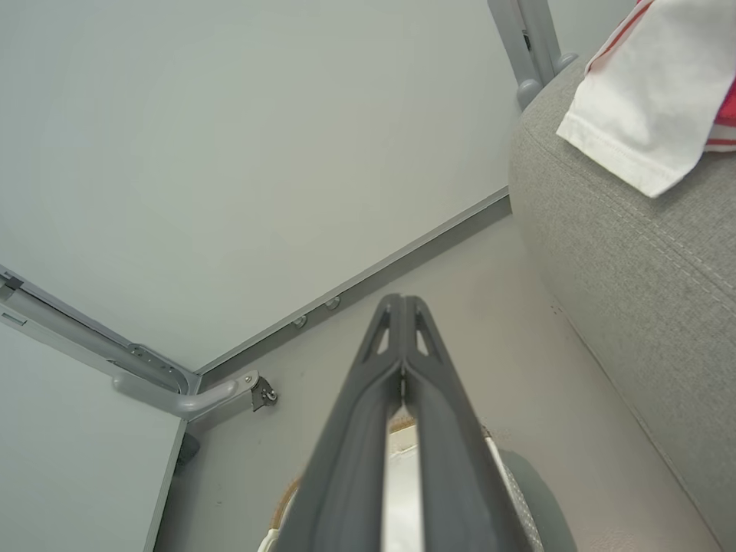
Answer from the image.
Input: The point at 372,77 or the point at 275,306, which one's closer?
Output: the point at 372,77
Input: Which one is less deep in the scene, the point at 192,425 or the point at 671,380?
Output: the point at 671,380
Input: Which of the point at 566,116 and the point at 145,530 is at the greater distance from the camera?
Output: the point at 145,530
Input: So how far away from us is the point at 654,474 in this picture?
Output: 38.4 cm
